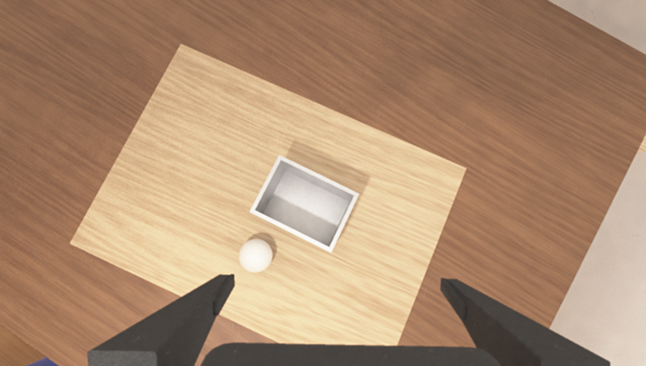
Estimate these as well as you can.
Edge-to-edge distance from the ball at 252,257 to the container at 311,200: 2.6 centimetres
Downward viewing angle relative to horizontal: 81 deg
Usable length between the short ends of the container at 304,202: 9.9 centimetres
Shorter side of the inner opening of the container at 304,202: 6.8 centimetres
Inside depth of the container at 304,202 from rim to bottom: 6.8 centimetres
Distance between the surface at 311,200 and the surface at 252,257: 11.1 centimetres
